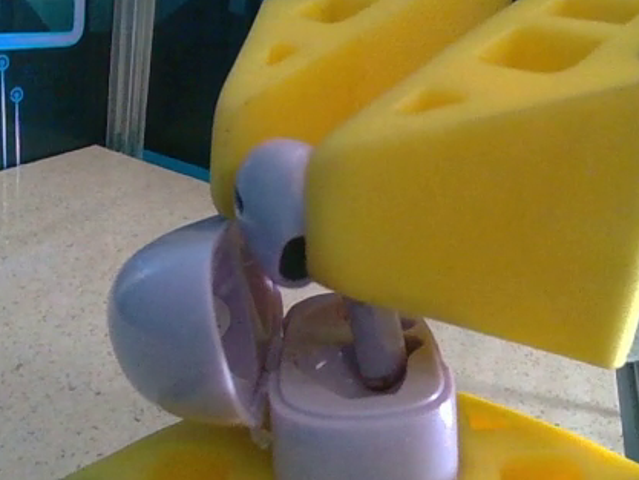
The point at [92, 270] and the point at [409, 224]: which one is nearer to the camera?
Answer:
The point at [409, 224]
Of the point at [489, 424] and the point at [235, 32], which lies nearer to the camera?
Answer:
The point at [489, 424]
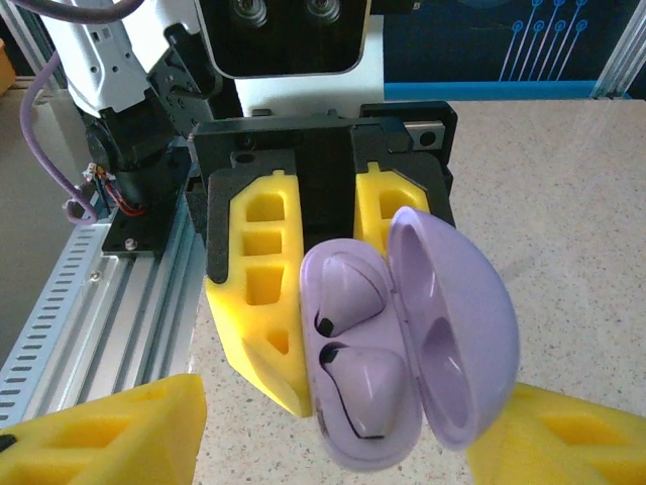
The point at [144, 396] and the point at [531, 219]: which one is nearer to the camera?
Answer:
The point at [144, 396]
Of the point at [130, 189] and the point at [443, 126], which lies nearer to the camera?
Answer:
The point at [443, 126]
